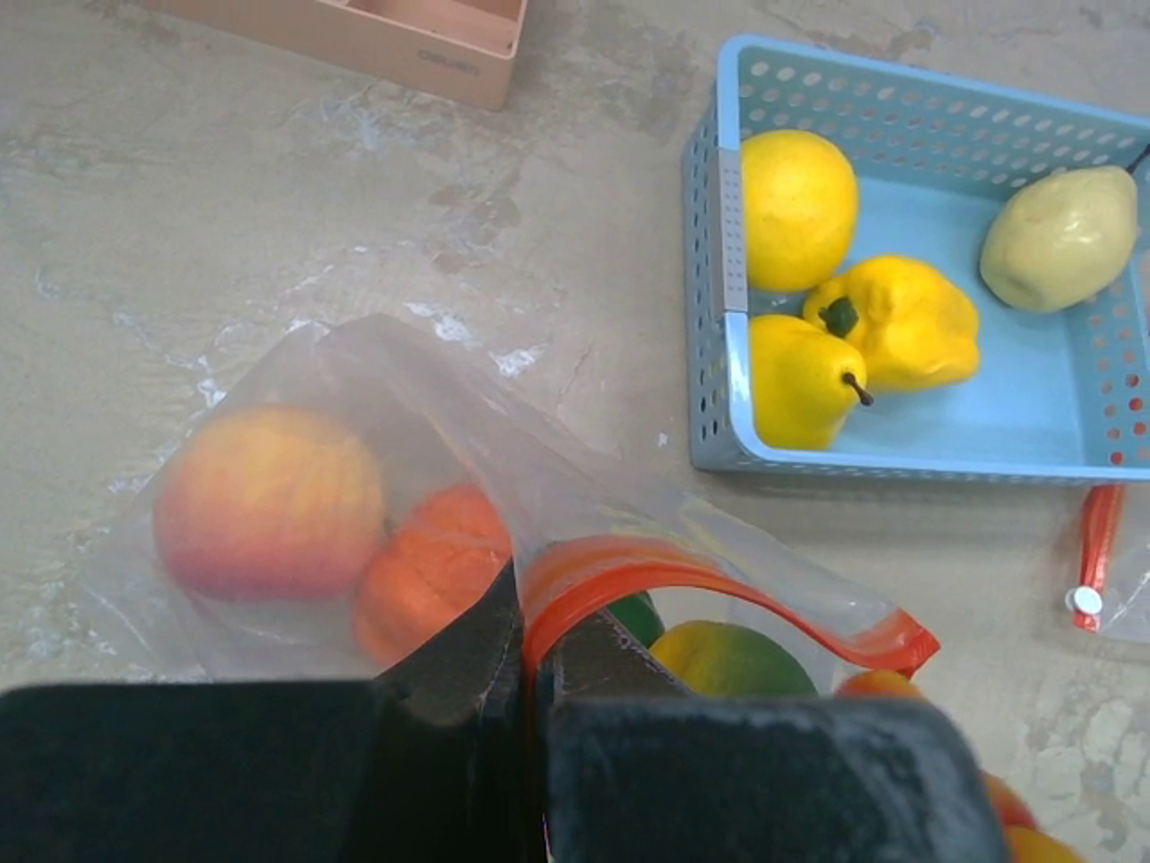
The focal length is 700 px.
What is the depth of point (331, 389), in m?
0.333
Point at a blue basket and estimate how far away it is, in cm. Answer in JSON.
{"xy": [940, 148], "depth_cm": 41.4}
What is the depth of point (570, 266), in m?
0.378
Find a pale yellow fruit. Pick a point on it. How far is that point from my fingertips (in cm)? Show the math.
Where the fingertips would meet: pixel (545, 555), depth ≈ 14.8 cm
Pale yellow fruit: pixel (800, 184), depth ≈ 33.3 cm
Forward = object depth - fingertip depth = 33.3 - 14.8 = 18.5 cm
Right of the fingertips ≈ 11.2 cm
Down from the fingertips ≈ -14.6 cm
Straight-line distance = sqrt(forward^2 + right^2 + down^2) = sqrt(18.5^2 + 11.2^2 + (-14.6)^2) = 26.1 cm
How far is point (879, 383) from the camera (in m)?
0.361
